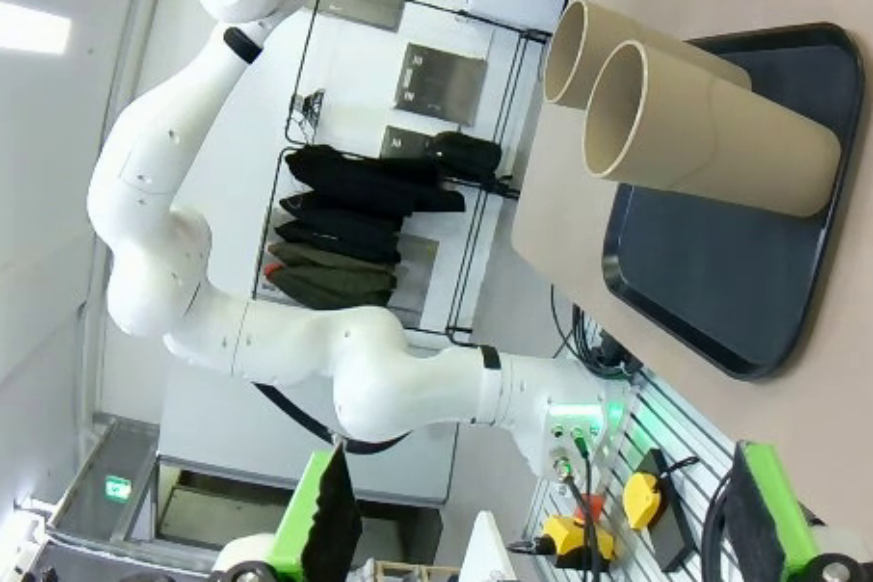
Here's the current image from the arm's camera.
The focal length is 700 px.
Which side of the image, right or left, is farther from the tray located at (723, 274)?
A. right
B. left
B
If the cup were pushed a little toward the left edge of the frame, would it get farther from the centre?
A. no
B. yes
A
